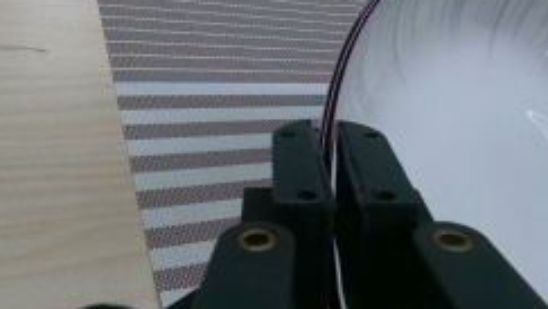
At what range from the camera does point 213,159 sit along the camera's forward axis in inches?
11.36

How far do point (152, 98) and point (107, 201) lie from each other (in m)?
0.079

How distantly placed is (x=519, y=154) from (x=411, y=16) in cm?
6.8

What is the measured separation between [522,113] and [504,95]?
0.011 meters

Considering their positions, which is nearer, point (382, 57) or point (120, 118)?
point (382, 57)

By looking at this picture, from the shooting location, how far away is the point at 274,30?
0.391 metres

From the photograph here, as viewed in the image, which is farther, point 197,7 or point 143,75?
point 197,7

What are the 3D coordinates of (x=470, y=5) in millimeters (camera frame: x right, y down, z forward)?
(72, -54, 174)

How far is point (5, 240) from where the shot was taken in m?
0.221

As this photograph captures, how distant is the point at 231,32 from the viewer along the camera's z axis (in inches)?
14.59

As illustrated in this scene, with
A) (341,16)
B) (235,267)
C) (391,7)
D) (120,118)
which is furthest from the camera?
(341,16)

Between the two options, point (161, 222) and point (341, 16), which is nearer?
point (161, 222)

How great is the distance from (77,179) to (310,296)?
20.3 cm

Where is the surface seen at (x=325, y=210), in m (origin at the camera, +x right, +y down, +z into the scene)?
(0.008, 0.009, 0.077)

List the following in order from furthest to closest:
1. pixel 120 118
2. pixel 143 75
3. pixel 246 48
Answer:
pixel 246 48
pixel 143 75
pixel 120 118

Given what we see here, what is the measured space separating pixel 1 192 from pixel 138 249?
69 millimetres

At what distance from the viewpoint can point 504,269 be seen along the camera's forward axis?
61mm

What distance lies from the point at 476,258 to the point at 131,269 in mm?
197

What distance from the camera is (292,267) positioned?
0.065 meters

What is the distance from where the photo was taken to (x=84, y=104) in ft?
0.924

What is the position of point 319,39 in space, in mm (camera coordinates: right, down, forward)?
(38, -97, 406)

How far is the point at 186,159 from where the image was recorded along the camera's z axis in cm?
28.2

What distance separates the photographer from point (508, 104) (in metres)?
0.183
